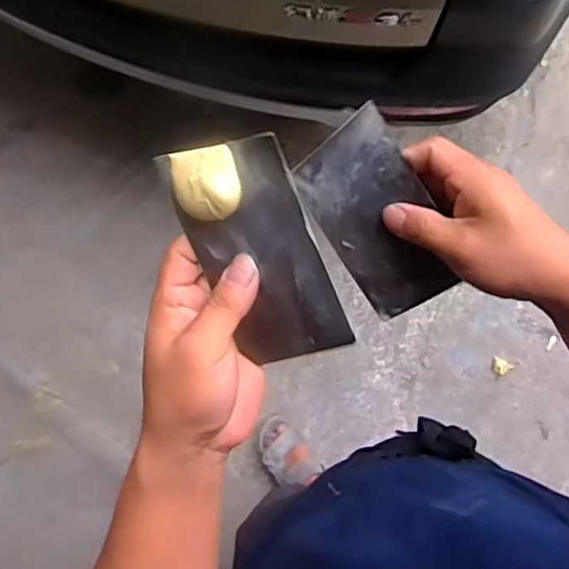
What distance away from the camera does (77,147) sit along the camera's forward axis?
5.436ft

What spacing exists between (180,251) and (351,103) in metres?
0.799

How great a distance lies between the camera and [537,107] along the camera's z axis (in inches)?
66.26

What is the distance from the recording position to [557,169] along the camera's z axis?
64.53 inches

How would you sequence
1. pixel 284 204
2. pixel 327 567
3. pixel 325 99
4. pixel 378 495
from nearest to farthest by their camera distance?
pixel 284 204 → pixel 327 567 → pixel 378 495 → pixel 325 99

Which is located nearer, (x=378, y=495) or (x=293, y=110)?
(x=378, y=495)

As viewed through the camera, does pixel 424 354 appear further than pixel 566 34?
No

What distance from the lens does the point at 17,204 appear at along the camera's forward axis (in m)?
1.587

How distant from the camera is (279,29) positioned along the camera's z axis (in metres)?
0.896

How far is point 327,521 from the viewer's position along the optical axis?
425 millimetres

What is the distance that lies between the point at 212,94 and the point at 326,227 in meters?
0.820

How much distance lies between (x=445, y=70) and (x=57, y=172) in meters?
1.131

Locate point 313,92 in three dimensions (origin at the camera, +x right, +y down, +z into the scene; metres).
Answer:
(0.053, -0.357, 1.083)

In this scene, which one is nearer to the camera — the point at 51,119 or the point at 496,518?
the point at 496,518

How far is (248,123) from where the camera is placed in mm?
1533

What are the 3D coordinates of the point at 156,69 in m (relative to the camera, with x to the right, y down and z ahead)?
(-0.251, -0.420, 1.114)

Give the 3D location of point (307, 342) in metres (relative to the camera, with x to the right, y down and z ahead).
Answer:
(0.012, 0.033, 0.353)

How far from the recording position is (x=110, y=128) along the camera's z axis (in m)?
1.632

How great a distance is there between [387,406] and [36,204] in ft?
3.492

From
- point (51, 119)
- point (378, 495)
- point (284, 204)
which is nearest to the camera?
point (284, 204)

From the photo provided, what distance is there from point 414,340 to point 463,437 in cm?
106.7

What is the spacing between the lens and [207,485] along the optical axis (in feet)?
1.157

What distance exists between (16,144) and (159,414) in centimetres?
159.7
